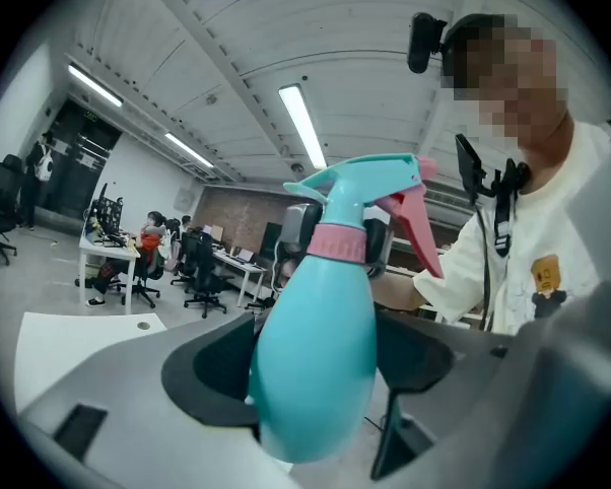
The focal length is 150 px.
Q: How much deeper does point (221, 245) sit in the image than the pink collar @ (341, 242)? Answer in feet.
A: 12.4 feet
Q: How much deeper does point (231, 242) sit in the image than point (234, 301)? Answer in feet.
A: 3.3 feet
Q: How much deeper does point (182, 195) sit in the image than point (439, 138)? Answer in feet.
A: 9.4 feet
Q: How much deeper does point (391, 136) sit in the image than point (293, 299)? Answer in feet.
A: 4.9 feet
